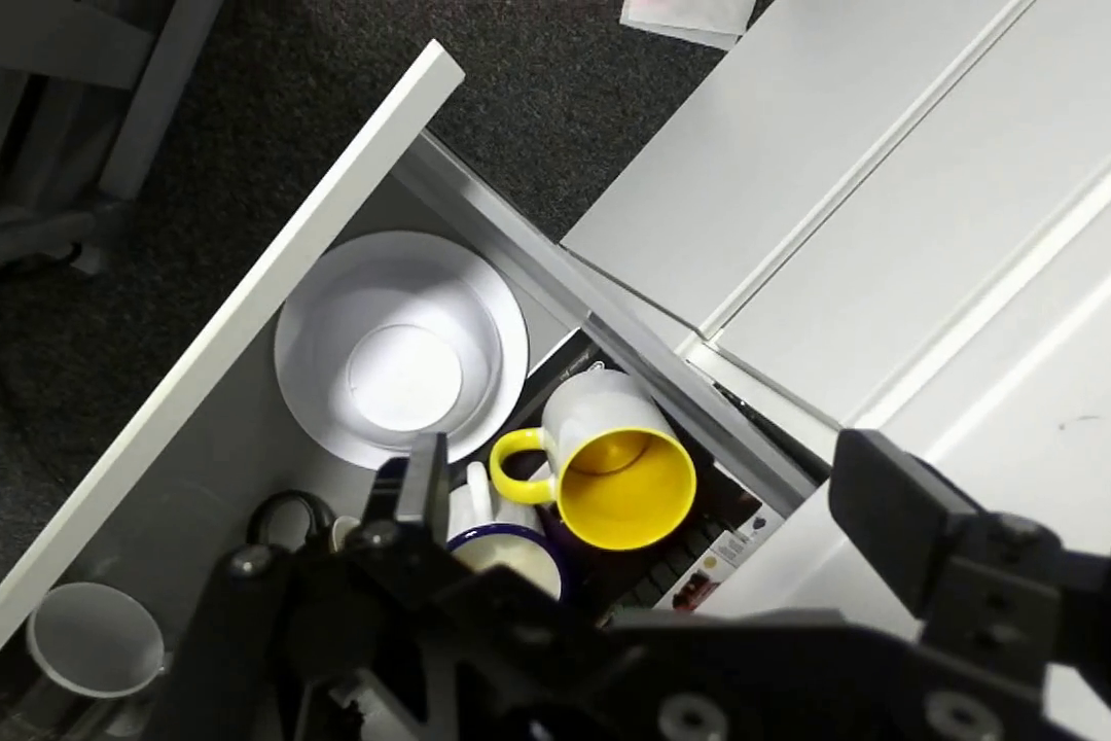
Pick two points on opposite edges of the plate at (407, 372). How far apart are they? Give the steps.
True size ≈ 16.6 cm
Edges: (275, 359), (527, 337)
Apparent size = √((527 - 275)² + (359 - 337)²) = 253 px
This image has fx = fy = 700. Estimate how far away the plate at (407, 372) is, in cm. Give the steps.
Distance from the camera = focal length × true size / apparent size = 700 × 16.6 / 253 = 45.9 cm
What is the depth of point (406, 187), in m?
0.435
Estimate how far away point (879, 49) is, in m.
0.632
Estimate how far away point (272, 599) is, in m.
0.099
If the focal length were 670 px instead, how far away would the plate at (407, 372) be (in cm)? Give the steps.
Distance from the camera = focal length × true size / apparent size = 670 × 16.6 / 253 = 44.0 cm
